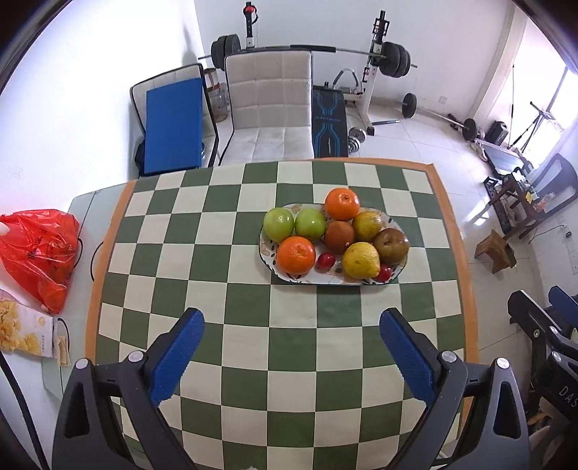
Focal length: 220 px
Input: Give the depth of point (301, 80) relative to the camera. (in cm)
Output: Depth: 79.1 cm.
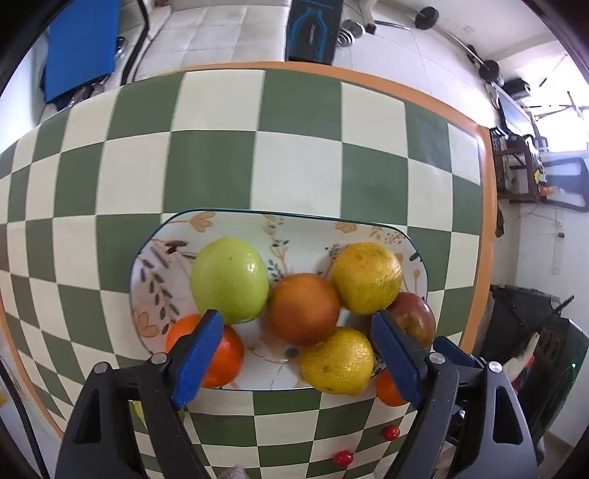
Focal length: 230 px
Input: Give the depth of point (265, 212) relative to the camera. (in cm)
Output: Depth: 16.0 cm.
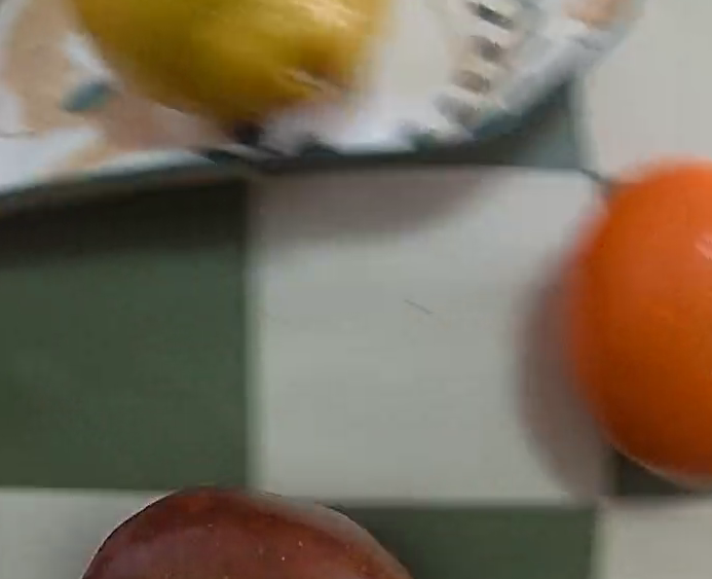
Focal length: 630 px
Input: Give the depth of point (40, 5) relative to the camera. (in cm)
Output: Depth: 15.4 cm.
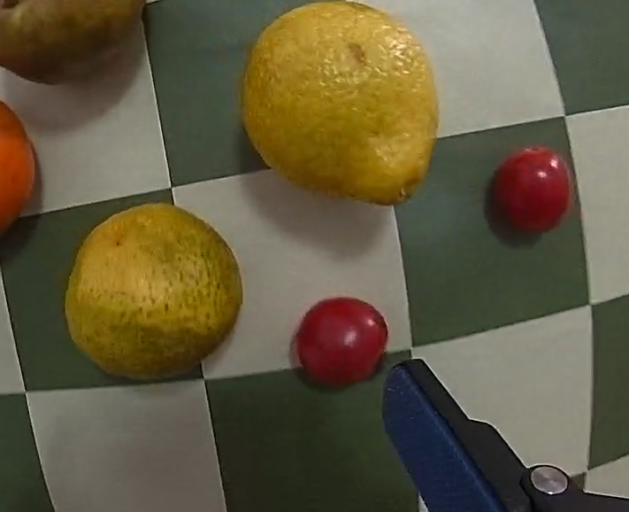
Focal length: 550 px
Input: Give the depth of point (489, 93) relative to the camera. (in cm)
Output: Depth: 19.6 cm.
